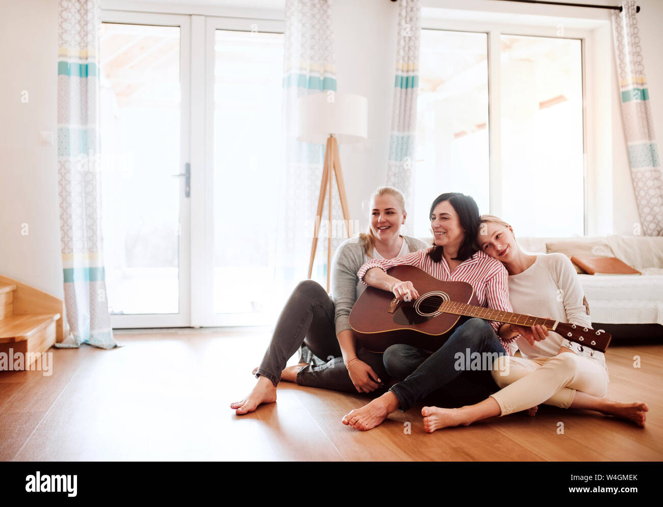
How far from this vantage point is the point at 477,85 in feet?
14.3

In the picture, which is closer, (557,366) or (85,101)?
(557,366)

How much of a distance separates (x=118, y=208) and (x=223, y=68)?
49.4 inches

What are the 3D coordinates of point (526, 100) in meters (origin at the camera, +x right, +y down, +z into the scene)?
(1.59, -1.25, 4.42)

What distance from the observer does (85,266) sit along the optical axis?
134 inches

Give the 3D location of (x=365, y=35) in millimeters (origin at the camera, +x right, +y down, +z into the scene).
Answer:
(248, -1596, 3959)

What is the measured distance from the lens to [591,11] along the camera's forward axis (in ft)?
14.0

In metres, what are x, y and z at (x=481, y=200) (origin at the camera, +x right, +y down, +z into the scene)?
(1.22, -0.43, 4.39)

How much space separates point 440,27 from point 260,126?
63.5 inches

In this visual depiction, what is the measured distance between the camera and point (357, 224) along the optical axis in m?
3.84

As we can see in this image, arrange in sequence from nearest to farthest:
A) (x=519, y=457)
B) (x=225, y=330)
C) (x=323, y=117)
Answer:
(x=519, y=457) < (x=323, y=117) < (x=225, y=330)

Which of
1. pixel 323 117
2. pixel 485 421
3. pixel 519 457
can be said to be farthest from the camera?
pixel 323 117

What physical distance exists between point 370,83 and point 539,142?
1.55 metres

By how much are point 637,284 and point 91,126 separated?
11.5 ft

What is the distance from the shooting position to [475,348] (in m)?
1.69

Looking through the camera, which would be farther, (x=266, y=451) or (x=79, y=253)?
(x=79, y=253)

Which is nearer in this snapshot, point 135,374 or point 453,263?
point 453,263

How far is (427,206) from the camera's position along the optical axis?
14.2 feet

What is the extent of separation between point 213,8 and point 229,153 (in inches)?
39.8

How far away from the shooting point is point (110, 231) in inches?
149

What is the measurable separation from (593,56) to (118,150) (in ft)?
12.6

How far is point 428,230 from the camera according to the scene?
4160 mm
